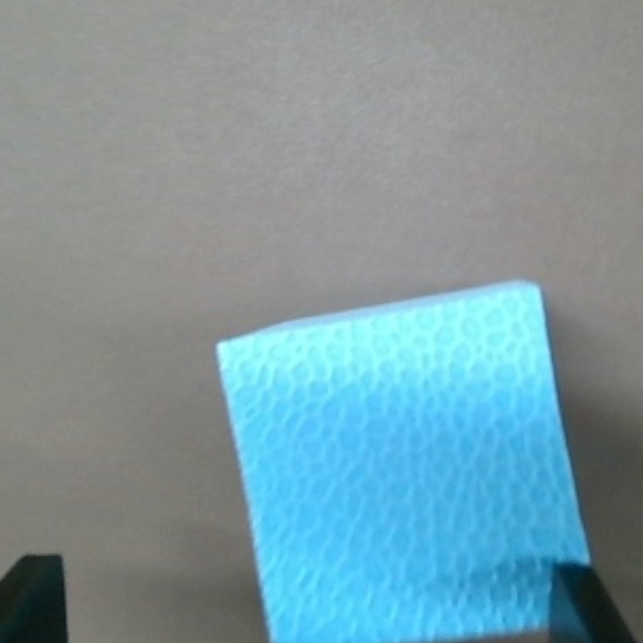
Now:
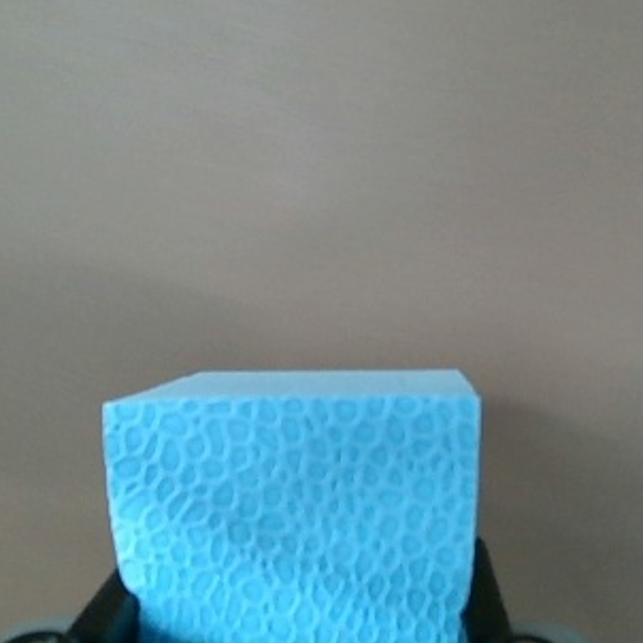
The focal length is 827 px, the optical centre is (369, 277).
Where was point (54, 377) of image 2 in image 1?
[575, 257]
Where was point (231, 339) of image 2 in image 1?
out of view
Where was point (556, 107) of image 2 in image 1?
out of view
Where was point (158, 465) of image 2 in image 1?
moved
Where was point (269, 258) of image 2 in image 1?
out of view
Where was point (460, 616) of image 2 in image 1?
on the gripper
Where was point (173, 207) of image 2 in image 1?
out of view
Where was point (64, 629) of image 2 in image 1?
on the gripper
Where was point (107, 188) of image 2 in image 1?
out of view
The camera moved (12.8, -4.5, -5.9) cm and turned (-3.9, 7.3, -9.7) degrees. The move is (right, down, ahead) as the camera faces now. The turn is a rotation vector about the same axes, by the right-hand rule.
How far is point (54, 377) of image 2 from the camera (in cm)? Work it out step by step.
Same point in image 1: (575, 257)
Lens distortion: small
With the camera's turn undone = (575, 257) rotated by (3.9, -7.3, 9.7) degrees = (472, 227)
Disparity in x = 472 - 54 = 418 px
Pixels from centre = 472 - 369 = 103 px
Depth = (focal length * move right - pixels from centre * move ahead) / disparity = (827 * 12.8 - 103 * (-5.9)) / 418 = (10585.6 - (-607.7)) / 418 = 11193.3 / 418 = 26.8 cm
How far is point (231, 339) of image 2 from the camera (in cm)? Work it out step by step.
Same point in image 1: out of view, so can't triangulate
Depth by eye: about 26.5 cm
